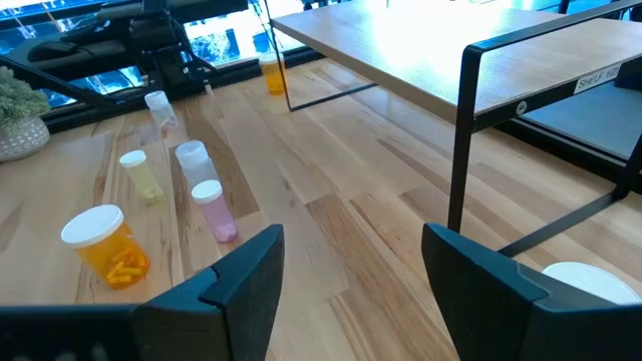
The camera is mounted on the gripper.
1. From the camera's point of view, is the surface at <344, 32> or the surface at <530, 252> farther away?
the surface at <344, 32>
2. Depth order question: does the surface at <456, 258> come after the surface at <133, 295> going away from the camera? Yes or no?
no
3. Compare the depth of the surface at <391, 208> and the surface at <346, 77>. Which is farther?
the surface at <346, 77>
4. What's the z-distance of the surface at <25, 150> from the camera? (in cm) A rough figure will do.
roughly 54 centimeters
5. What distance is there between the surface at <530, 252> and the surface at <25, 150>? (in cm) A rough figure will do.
roughly 74 centimeters
